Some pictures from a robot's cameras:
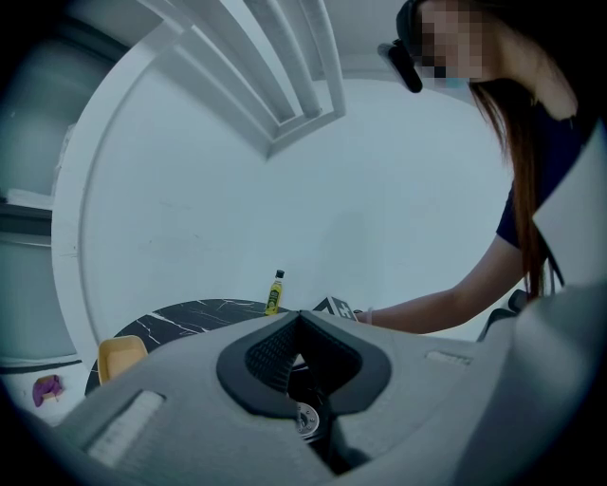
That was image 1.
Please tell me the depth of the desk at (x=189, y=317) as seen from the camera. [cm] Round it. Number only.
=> 40
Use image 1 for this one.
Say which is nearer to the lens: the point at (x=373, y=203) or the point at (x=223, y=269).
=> point at (x=373, y=203)
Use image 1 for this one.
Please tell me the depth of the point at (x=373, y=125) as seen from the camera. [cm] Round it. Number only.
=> 76
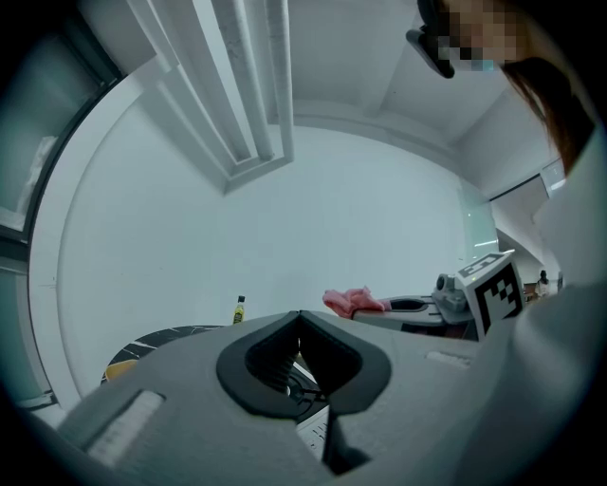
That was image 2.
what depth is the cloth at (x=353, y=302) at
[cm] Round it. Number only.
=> 17
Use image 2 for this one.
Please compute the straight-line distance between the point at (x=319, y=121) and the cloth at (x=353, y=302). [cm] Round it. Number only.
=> 206
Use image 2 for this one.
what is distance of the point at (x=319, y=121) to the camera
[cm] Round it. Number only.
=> 148
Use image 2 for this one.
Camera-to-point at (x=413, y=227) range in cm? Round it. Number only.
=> 104
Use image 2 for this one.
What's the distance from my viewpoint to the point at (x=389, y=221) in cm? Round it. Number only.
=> 105
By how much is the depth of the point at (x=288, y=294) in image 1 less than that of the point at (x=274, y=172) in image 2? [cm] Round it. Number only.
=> 28
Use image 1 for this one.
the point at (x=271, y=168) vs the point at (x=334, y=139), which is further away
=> point at (x=271, y=168)
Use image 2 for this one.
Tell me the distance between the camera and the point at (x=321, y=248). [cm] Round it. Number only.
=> 102
